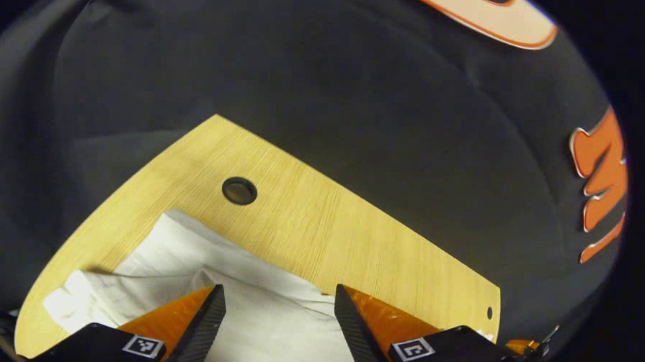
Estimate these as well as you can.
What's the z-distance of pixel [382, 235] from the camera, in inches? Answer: 17.7 inches.
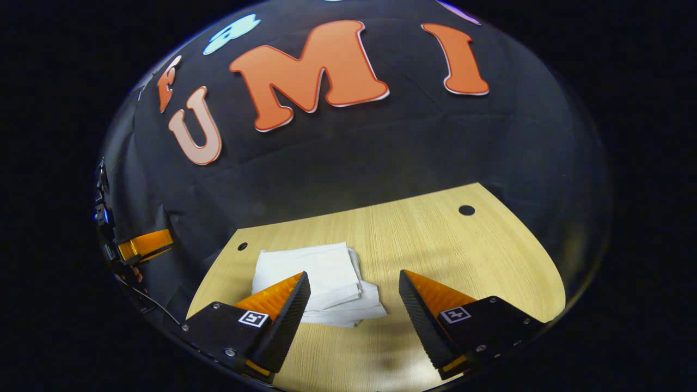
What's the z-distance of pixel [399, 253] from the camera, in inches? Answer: 16.1 inches.
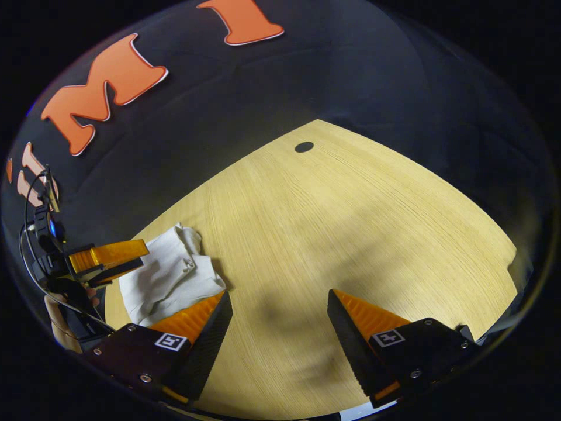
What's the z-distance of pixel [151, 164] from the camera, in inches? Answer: 17.8 inches.
